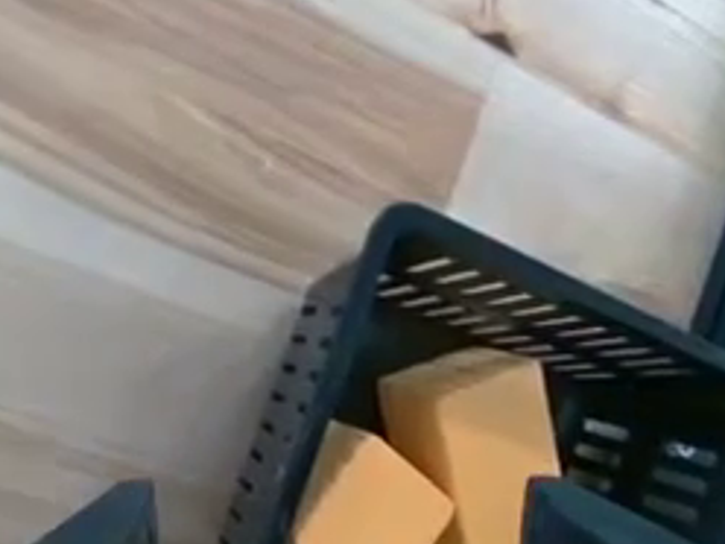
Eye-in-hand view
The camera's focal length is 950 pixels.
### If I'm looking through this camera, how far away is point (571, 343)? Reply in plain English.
230mm.

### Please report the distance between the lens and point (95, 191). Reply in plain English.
Maybe 208mm.

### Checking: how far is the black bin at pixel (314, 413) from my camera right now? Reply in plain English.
It's about 176mm away.

